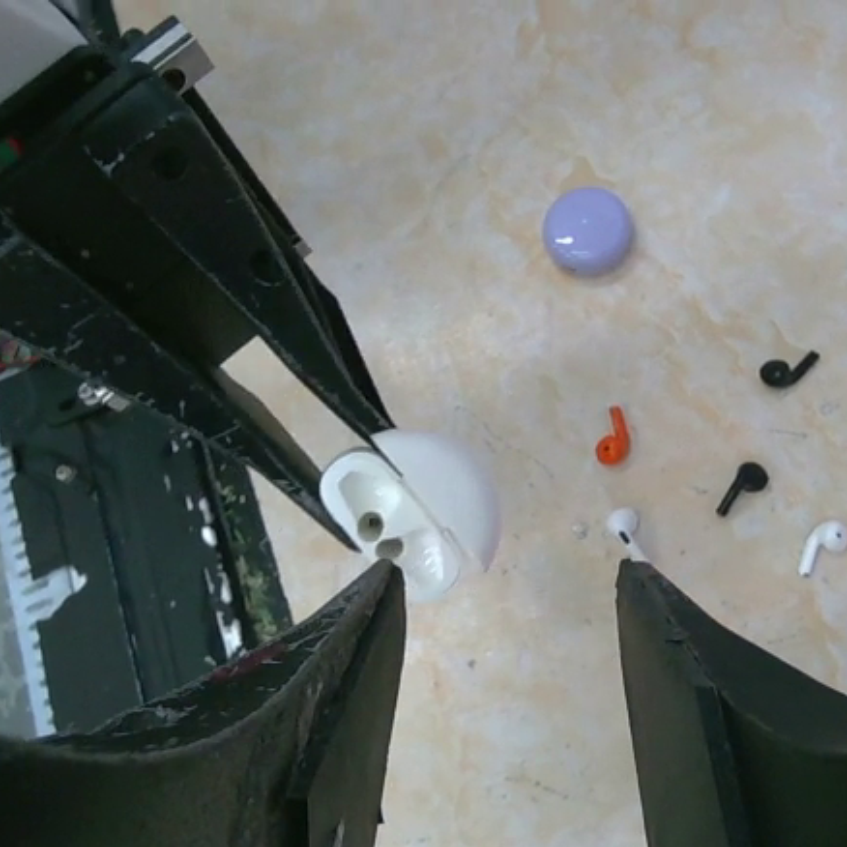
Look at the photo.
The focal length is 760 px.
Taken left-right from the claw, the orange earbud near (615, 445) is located 46 mm to the right.
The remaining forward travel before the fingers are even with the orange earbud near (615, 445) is 186 mm.
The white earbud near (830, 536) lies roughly 272 mm from the fingertips.
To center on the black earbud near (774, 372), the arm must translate right.
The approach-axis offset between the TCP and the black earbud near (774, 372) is 214 mm.
